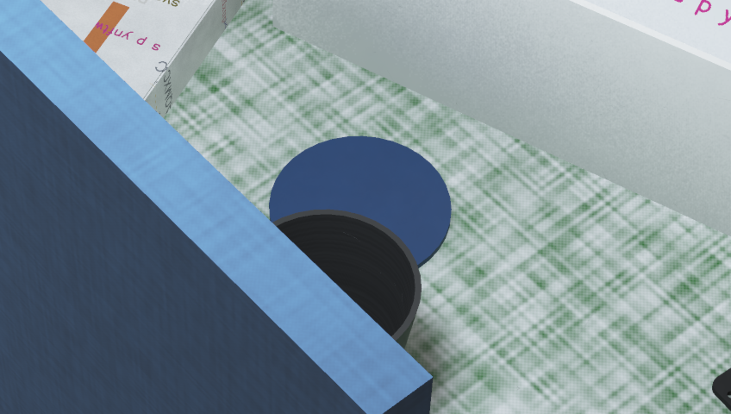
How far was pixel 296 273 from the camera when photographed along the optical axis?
569 mm

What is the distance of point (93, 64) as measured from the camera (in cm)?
61.2

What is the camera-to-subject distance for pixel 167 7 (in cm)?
119.9

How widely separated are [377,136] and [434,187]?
4.8cm

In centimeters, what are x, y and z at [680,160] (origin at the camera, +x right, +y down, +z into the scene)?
(16.4, -2.4, 113.4)

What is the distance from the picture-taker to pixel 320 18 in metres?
1.211

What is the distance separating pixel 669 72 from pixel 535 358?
0.522 ft

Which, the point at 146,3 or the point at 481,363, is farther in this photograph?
the point at 146,3

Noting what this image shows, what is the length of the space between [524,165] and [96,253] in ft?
1.859

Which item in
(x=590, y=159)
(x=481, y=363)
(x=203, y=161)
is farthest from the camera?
(x=590, y=159)

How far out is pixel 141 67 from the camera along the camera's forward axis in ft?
3.843

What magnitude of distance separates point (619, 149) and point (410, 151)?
0.113 metres

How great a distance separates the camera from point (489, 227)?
3.788ft

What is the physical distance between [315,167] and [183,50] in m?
0.097

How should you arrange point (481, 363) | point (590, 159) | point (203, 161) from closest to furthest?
point (203, 161) → point (481, 363) → point (590, 159)

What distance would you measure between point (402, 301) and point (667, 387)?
0.154m

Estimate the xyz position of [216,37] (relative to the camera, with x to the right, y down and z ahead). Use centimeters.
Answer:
(-8.4, -9.5, 122.8)

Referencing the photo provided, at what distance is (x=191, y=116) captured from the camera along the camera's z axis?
119.6cm

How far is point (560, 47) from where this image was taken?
44.13 inches

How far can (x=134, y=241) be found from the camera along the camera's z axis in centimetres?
60.9

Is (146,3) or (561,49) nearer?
(561,49)

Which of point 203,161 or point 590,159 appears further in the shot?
point 590,159

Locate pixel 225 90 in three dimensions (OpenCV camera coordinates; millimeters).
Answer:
(-78, -65, 1208)
